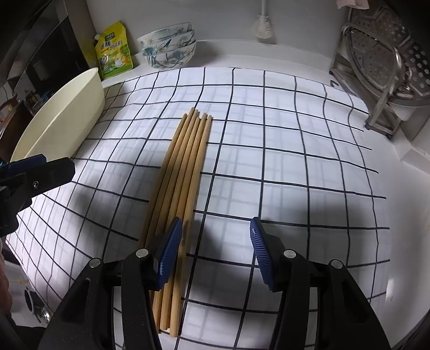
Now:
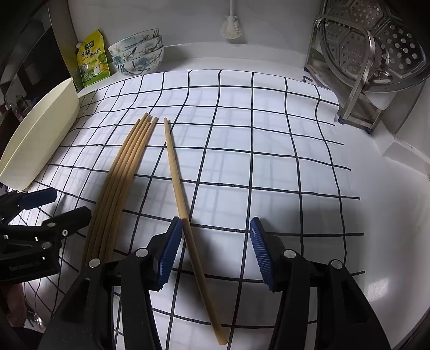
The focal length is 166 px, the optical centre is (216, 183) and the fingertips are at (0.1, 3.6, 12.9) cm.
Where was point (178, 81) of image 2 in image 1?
[223, 78]
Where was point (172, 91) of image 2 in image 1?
[216, 87]
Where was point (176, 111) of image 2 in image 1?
[223, 107]
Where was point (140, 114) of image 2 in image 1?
[184, 108]
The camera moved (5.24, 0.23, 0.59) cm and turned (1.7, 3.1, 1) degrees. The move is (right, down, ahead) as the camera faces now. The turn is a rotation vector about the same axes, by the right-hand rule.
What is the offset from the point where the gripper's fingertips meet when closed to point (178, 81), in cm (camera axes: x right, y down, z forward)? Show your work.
In image 1: (223, 78)
Lens distortion: too large to triangulate
Estimated depth ≈ 21.6 cm
Right of the camera ≈ -5.8 cm
Down from the camera ≈ -15.8 cm
From the fingertips = (right, down, depth) - fingertips = (-5.8, -15.8, 21.6) - (0.1, 3.6, 12.9) = (-5.9, -19.4, 8.7) cm
Between the fingers? no
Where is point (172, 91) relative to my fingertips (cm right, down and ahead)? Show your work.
In image 1: (216, 87)
Lens distortion: too large to triangulate
Estimated depth ≈ 22.3 cm
Right of the camera ≈ -6.7 cm
Down from the camera ≈ -14.4 cm
From the fingertips = (right, down, depth) - fingertips = (-6.7, -14.4, 22.3) - (0.1, 3.6, 12.9) = (-6.8, -18.0, 9.4) cm
Between the fingers? no
